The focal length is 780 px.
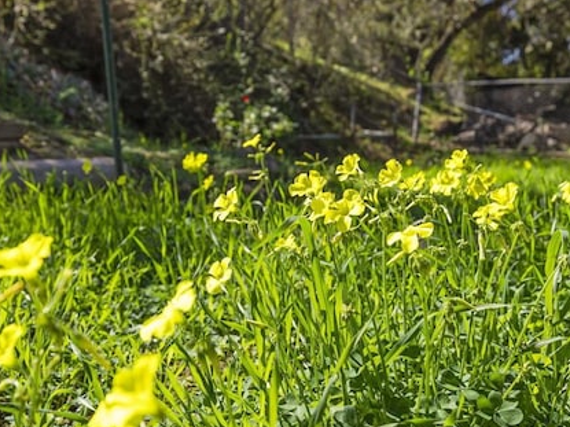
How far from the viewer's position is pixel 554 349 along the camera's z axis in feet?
4.28

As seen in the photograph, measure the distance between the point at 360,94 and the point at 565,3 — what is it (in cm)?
821

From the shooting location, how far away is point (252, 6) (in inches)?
321

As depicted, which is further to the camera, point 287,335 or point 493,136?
point 493,136

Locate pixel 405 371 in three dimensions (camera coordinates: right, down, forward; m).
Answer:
(0.20, 0.26, 1.27)

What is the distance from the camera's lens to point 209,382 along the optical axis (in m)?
1.21

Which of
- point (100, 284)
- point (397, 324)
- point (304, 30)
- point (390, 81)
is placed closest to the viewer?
point (397, 324)

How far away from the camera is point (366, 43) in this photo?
9.32 meters

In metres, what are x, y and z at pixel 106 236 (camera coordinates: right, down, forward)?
(-0.57, 0.07, 2.52)

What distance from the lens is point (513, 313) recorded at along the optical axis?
140 centimetres

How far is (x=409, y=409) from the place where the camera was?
3.88 feet

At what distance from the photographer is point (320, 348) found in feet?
4.18

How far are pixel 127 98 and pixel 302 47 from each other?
87.2 inches

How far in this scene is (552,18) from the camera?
1667 centimetres

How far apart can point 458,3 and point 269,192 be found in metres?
12.2

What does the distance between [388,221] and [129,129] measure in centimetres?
616

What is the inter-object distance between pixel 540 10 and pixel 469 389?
16.6m

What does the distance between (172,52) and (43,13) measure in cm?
128

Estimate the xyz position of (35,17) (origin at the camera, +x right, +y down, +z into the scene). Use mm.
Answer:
(-2446, -1922, 7723)

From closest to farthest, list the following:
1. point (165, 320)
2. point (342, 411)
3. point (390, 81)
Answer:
point (165, 320) < point (342, 411) < point (390, 81)

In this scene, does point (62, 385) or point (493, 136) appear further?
point (493, 136)

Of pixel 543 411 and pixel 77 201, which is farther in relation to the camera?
pixel 77 201

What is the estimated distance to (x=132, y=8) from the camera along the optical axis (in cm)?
776
